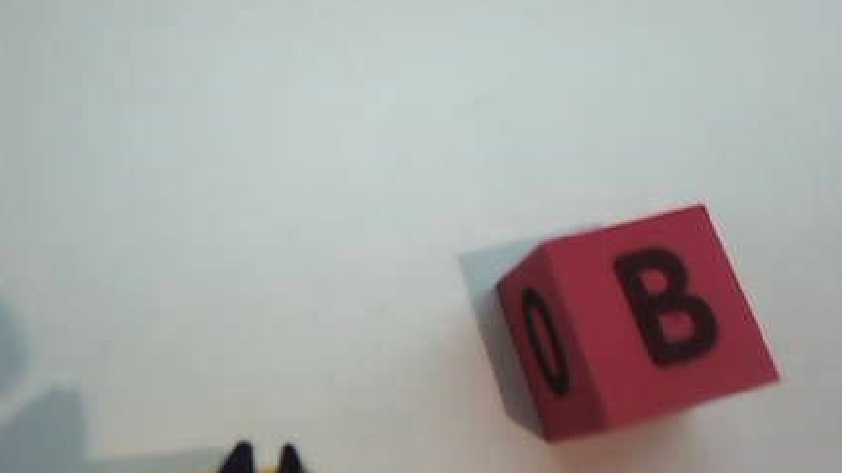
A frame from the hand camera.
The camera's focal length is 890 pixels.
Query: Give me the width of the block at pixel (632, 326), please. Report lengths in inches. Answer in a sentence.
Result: The real-world width of the block at pixel (632, 326) is close to 2.6 in.
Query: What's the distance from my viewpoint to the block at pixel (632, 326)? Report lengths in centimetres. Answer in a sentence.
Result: Relative to the camera, the block at pixel (632, 326) sits at a depth of 23.9 cm.
